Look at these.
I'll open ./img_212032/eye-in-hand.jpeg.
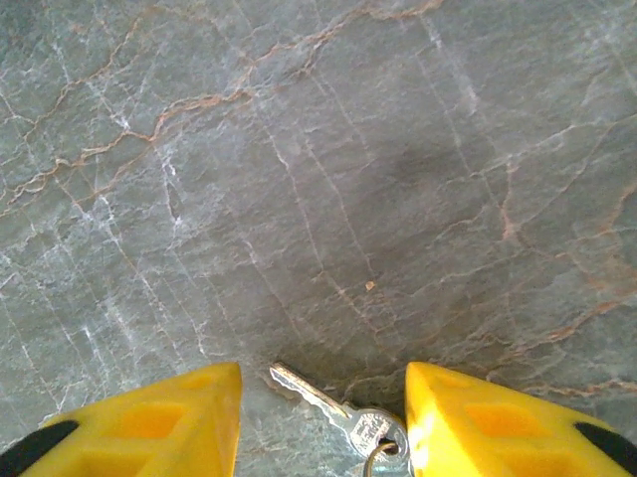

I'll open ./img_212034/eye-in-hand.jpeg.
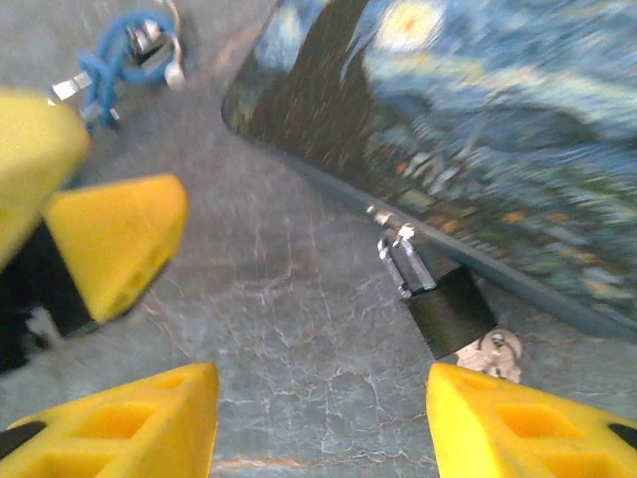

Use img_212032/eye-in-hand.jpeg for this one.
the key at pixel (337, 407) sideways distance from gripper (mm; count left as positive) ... -3
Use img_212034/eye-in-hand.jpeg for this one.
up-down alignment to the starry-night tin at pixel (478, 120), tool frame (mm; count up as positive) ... 53
